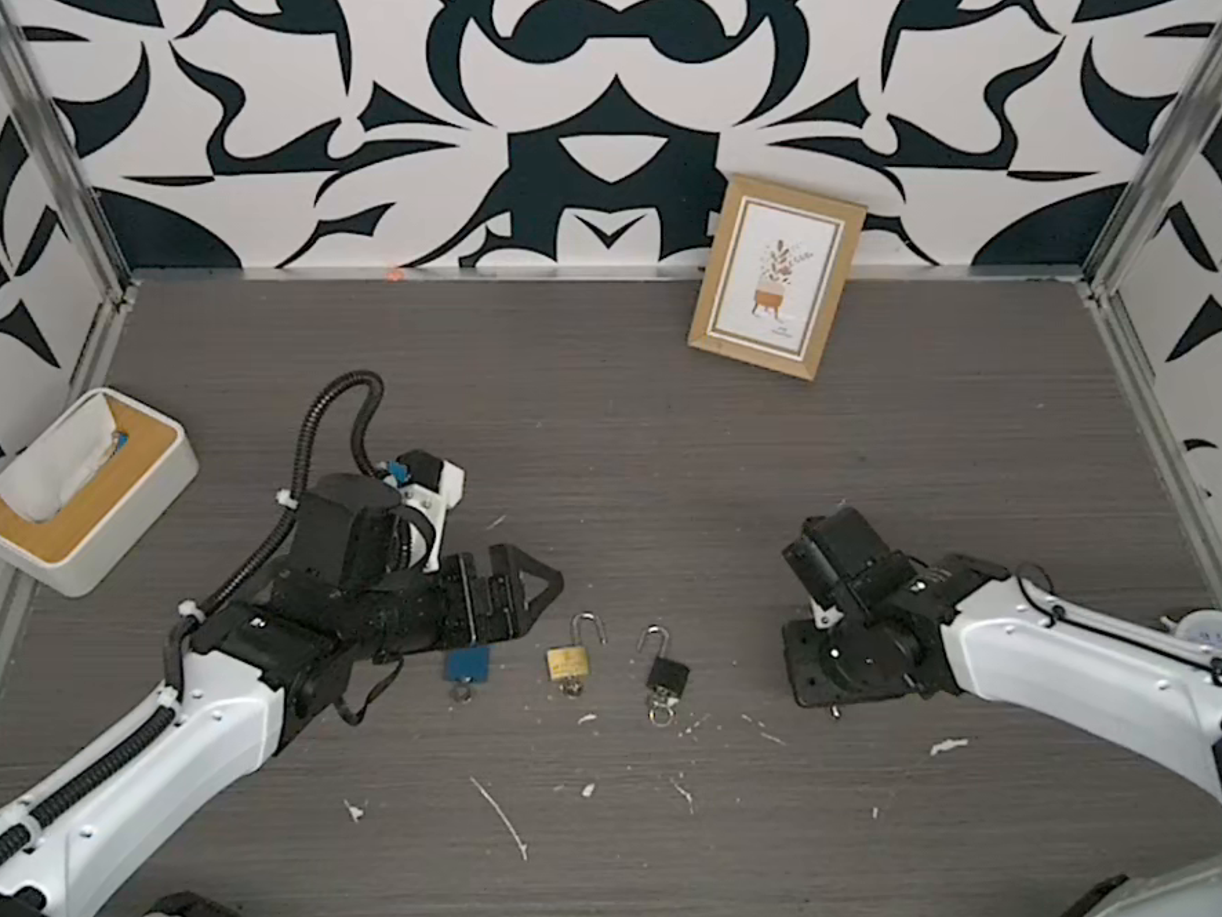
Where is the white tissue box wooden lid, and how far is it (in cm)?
(57, 513), 97.4 cm
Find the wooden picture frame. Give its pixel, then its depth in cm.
(779, 272), 111.6 cm
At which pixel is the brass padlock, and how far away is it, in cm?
(570, 665), 92.7 cm
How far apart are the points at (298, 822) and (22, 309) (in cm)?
61.2
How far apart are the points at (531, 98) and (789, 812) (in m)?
0.735
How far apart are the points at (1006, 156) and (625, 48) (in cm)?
45.0
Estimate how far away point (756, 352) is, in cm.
115.6
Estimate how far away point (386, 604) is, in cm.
71.0
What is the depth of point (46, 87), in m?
1.081
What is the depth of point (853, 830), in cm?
84.3
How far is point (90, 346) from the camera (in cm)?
123.4
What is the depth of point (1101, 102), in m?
1.121
